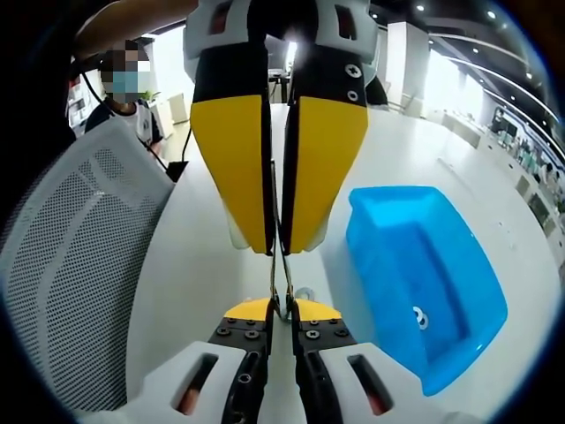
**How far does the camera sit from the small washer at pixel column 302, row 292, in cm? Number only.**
14.2

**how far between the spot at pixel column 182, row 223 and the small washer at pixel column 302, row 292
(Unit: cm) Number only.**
15.7

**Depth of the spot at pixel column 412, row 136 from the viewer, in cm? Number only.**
43.3

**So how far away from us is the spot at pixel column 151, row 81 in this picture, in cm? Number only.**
249.7

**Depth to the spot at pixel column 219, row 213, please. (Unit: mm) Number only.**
211

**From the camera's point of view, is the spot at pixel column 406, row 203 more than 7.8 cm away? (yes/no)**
Yes.

